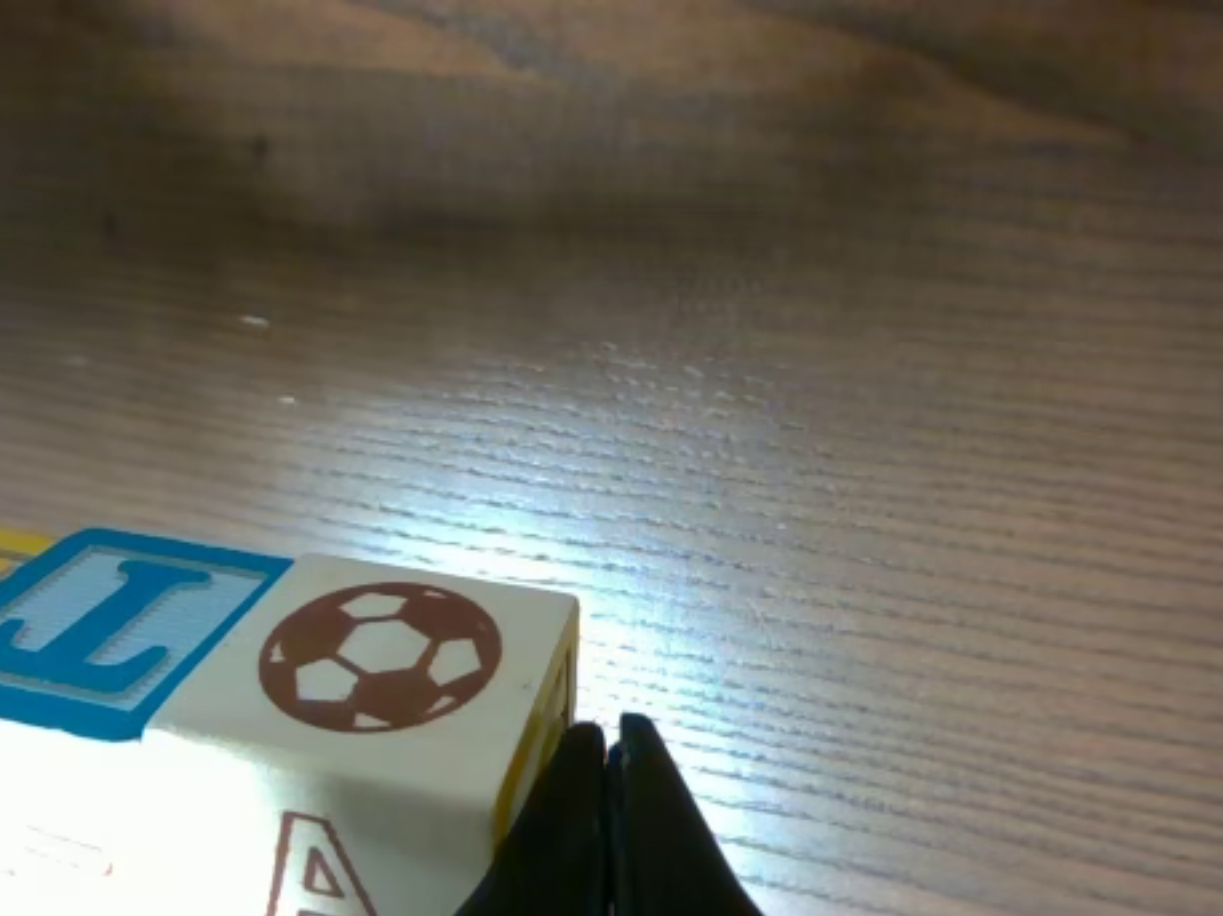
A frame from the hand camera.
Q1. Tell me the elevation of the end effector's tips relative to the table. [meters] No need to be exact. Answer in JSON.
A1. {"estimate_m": 0.09}

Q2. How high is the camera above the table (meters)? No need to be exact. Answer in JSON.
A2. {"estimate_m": 0.17}

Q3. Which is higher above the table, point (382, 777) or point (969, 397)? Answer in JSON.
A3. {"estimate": "point (382, 777)"}

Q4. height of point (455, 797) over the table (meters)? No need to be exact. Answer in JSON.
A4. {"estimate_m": 0.11}

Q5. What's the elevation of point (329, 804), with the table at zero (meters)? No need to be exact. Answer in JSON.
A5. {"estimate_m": 0.11}

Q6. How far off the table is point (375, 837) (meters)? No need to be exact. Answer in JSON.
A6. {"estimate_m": 0.11}

